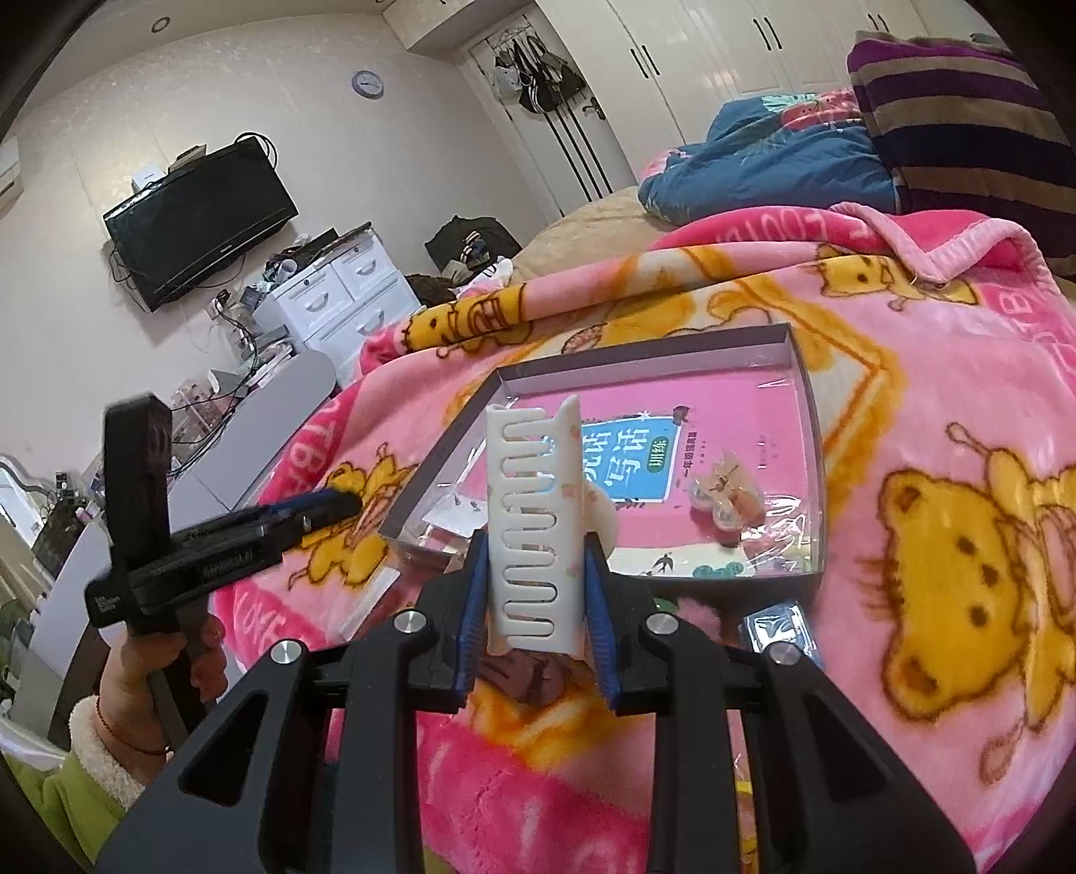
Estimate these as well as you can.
the white comb-like hair clip @ [532, 450] width estimate	1.0 inches.
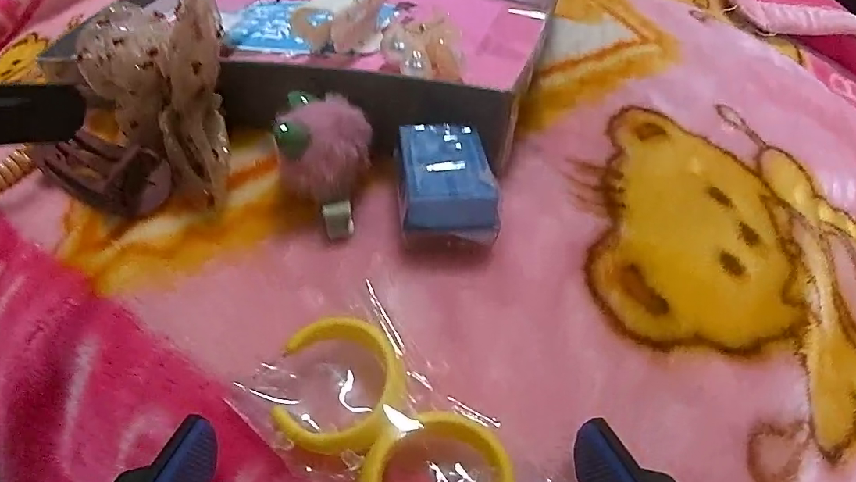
the small blue box @ [448, 191] width estimate	1.2 inches.
